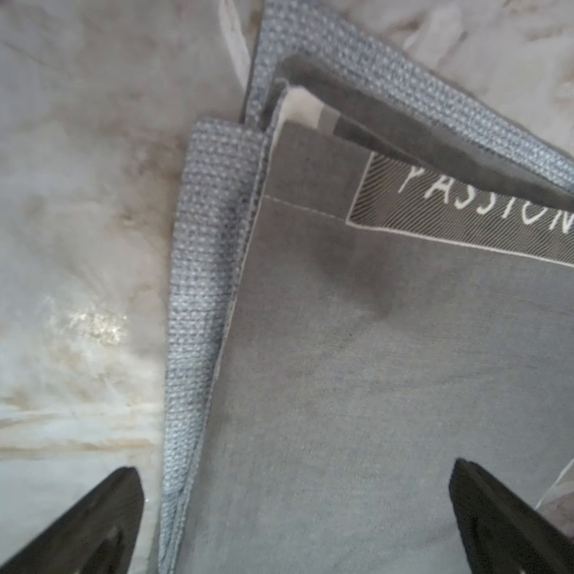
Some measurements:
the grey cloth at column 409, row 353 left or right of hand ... right
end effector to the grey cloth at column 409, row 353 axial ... 0.046 metres
